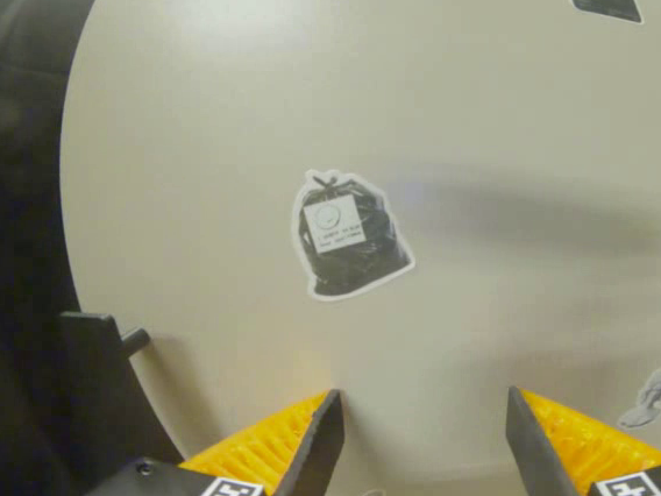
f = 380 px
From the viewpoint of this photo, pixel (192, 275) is 6.3 inches away.
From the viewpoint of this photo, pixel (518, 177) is 5.3 inches away.
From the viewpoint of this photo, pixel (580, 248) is 5.3 inches away.
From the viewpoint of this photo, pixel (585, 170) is 5.1 inches away.
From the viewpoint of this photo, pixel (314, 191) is 5.8 inches away.
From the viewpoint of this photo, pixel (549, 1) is 4.6 inches away.
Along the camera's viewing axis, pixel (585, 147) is 5.0 inches out.
